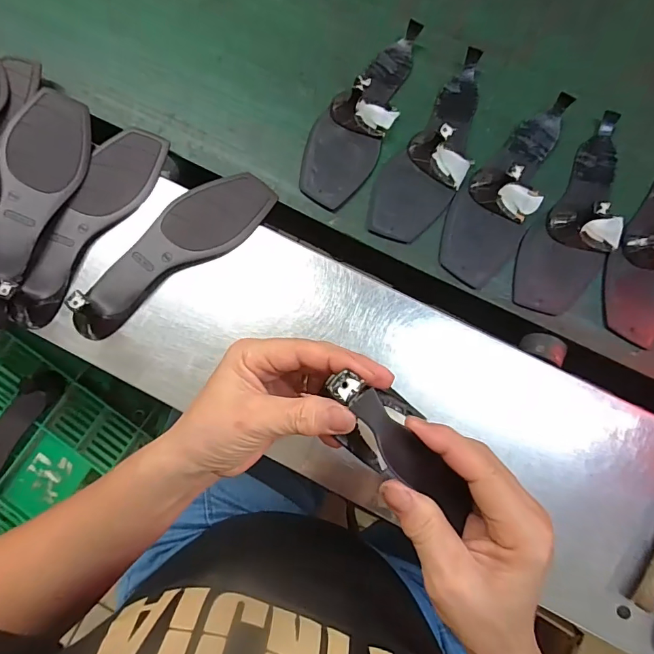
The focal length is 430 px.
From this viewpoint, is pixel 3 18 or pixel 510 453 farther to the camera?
pixel 3 18

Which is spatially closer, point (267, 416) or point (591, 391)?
point (267, 416)

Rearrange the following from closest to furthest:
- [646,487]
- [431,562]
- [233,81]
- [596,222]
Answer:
[431,562] → [646,487] → [596,222] → [233,81]

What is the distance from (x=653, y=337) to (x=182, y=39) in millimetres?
606

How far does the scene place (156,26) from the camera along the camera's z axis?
509mm

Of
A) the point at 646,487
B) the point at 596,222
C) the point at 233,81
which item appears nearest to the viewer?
the point at 646,487

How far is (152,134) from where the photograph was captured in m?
0.463

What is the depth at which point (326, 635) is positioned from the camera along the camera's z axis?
23.6cm

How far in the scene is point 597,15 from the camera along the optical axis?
1.642ft

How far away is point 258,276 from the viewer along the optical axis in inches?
16.80

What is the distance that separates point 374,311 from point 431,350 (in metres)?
0.065

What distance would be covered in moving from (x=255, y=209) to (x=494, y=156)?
0.264 m

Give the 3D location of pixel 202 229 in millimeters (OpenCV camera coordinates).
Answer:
(-124, -97, 431)

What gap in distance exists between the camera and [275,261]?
16.92 inches

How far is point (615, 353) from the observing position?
0.424m

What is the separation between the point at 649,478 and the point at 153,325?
481mm

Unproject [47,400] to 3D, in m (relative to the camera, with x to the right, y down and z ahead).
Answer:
(-0.409, 0.107, 0.631)

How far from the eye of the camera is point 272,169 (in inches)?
18.33

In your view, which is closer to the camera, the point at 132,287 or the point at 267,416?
the point at 267,416

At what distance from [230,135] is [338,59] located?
0.503ft

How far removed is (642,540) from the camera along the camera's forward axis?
0.383 meters

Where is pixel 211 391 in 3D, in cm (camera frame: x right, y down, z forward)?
(-7.0, 3.9, 26.2)

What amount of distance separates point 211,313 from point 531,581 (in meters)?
0.327
